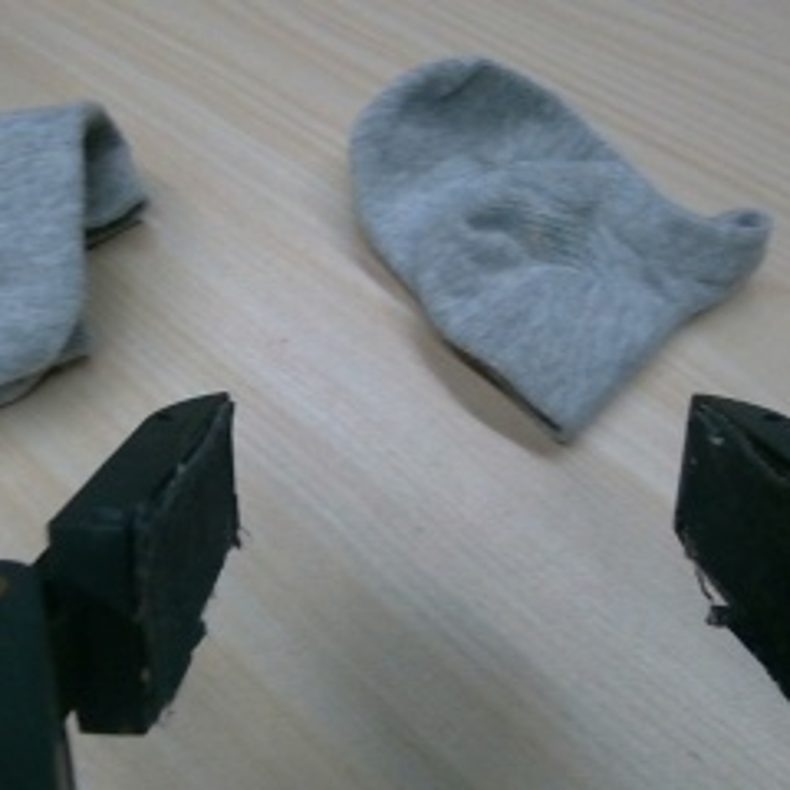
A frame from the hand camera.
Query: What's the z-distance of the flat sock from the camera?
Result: approx. 0.173 meters
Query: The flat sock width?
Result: approx. 0.093 meters
